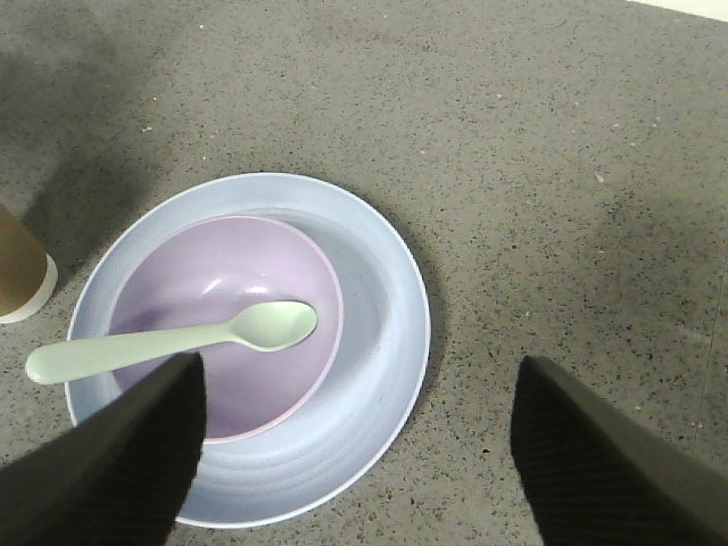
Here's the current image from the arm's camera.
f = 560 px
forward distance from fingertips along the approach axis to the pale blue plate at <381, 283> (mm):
238
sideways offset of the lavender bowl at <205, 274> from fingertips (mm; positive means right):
-102
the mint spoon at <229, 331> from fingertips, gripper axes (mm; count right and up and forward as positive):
(-77, -91, 192)
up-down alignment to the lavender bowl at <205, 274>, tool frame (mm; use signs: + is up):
-75
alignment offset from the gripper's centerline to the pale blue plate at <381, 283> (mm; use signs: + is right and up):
(14, -82)
